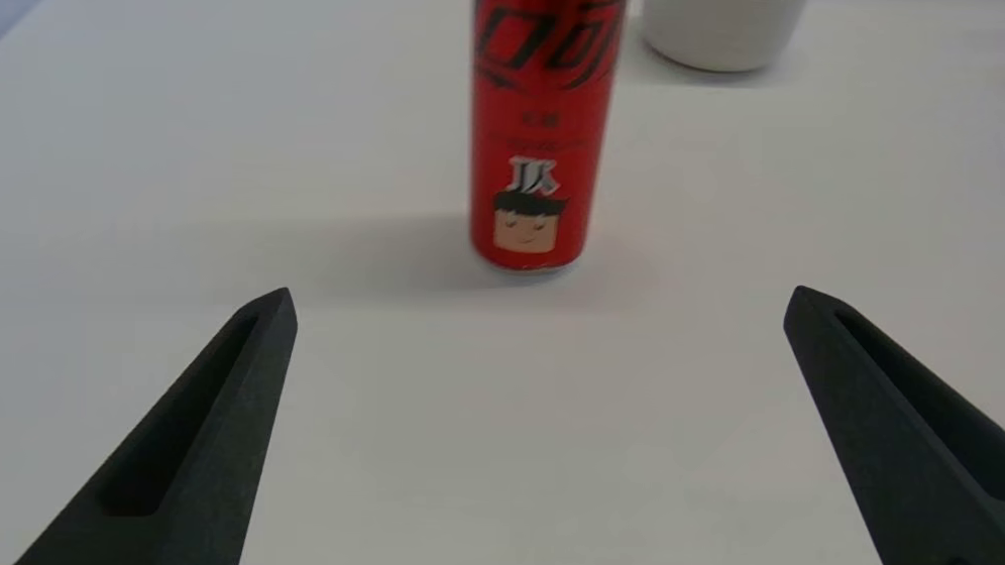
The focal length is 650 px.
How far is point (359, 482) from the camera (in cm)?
24.0
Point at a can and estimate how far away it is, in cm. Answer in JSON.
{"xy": [546, 7], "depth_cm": 22.0}
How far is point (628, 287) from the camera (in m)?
0.312
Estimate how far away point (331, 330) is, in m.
0.288
